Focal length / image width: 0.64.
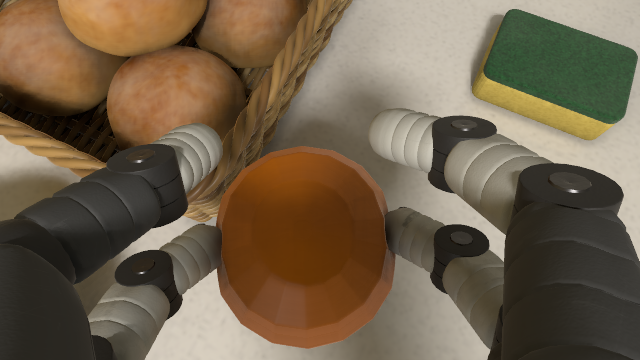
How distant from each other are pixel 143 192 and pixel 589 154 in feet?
1.010

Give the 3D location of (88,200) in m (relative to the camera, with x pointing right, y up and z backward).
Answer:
(-0.047, -0.004, -0.085)

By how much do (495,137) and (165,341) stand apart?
0.224 metres

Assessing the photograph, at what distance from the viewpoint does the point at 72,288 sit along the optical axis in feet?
0.223

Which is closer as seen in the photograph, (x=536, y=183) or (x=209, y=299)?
(x=536, y=183)

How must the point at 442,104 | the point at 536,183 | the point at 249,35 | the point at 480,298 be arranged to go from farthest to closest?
the point at 442,104, the point at 249,35, the point at 480,298, the point at 536,183

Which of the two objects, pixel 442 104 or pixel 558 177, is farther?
pixel 442 104

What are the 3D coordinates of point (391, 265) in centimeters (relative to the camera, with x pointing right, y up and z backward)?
(2.4, -2.9, -14.1)

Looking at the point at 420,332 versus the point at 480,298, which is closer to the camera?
the point at 480,298

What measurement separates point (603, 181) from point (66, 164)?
0.211 metres

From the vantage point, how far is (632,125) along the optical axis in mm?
304

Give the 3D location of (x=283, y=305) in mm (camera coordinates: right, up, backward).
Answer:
(-11, -37, -123)

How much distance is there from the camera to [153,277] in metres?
0.117

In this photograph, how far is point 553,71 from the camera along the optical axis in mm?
282

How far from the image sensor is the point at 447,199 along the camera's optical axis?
280 mm

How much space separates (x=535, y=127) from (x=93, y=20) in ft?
0.980

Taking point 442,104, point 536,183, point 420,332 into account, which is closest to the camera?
point 536,183

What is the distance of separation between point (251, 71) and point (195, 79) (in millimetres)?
82

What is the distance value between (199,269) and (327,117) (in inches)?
7.61

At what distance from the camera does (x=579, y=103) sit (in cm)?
27.3

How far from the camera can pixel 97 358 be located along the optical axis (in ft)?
0.306

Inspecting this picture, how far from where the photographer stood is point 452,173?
0.101 metres

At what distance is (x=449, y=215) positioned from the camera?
0.906ft
